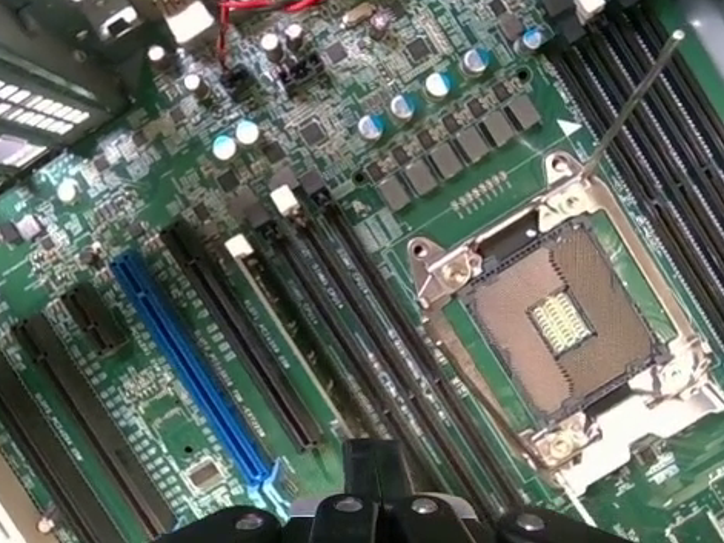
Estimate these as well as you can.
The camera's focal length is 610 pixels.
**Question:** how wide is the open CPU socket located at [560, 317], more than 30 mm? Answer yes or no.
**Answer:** Yes.

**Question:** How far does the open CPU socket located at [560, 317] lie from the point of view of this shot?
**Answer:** Approx. 21.0 cm.

